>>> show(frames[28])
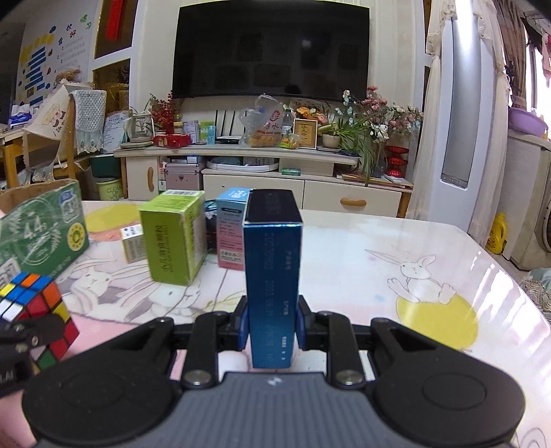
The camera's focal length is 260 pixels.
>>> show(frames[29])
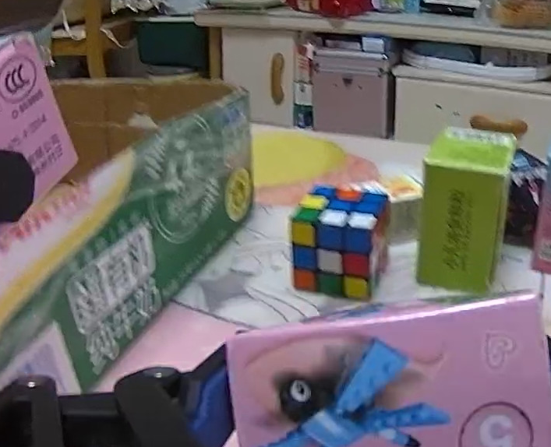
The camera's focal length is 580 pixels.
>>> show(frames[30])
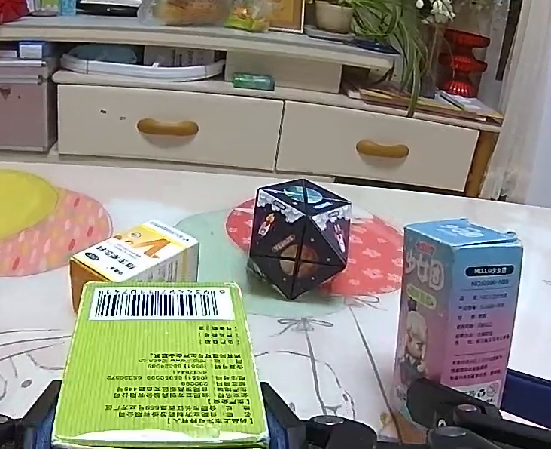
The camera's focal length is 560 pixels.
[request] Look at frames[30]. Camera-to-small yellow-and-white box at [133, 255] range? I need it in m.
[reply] 0.258
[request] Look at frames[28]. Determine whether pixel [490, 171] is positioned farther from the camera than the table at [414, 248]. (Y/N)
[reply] Y
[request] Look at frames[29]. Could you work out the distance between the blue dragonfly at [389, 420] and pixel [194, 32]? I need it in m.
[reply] 1.665
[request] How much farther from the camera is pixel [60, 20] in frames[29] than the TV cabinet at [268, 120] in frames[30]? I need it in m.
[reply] 0.325
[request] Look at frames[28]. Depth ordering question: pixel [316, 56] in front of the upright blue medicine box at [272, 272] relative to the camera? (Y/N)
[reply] N
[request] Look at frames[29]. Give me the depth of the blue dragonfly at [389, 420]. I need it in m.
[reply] 0.098
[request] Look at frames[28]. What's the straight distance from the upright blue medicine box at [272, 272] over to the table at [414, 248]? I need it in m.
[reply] 0.330
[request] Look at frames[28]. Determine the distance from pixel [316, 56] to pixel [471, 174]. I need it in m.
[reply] 1.028
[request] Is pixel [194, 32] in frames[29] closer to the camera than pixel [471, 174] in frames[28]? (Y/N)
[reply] N
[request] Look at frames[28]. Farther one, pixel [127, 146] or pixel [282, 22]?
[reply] pixel [127, 146]
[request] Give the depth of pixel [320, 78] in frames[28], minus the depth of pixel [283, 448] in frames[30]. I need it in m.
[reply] 1.103
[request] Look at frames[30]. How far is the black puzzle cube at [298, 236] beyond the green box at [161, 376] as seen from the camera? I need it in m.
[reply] 0.188
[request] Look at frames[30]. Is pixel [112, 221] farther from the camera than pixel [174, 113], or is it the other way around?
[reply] pixel [174, 113]
